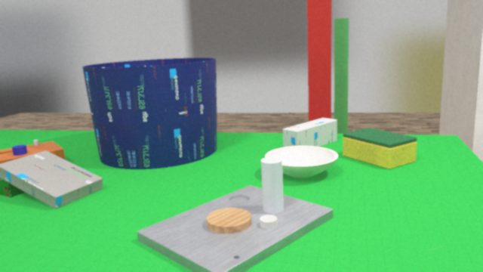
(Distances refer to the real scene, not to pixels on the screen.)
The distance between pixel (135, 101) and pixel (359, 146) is 36.1cm.
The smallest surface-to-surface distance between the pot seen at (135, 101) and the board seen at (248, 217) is 17.8cm.
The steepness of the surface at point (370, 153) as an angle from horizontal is 90°.
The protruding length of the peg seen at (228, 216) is 0.8cm.
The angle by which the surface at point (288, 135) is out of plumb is 0°.
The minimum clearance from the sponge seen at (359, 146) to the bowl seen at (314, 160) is 5.8cm.
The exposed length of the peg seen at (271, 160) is 5.8cm.
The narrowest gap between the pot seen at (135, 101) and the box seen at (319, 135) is 12.2cm.
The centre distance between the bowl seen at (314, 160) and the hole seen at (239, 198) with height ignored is 14.6cm.
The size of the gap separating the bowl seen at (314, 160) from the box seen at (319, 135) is 5.1cm.
